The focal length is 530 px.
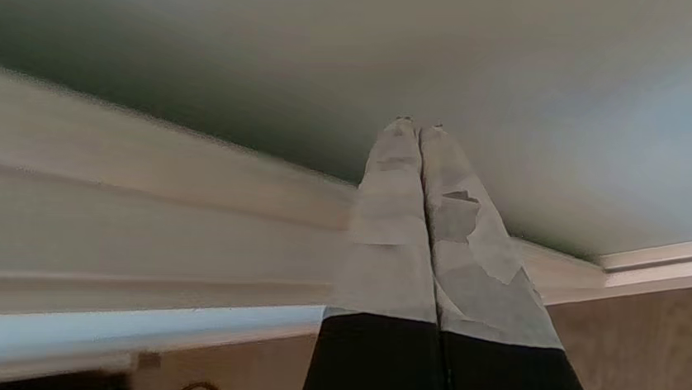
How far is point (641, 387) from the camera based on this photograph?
745 millimetres

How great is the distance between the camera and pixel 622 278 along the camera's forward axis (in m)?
0.719

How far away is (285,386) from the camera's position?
1.042 meters

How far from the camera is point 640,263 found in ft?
2.316

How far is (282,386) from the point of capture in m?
1.046

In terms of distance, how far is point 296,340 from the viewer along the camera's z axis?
1.056 meters

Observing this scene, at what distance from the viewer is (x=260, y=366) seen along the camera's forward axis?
3.543ft

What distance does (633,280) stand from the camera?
2.332 ft
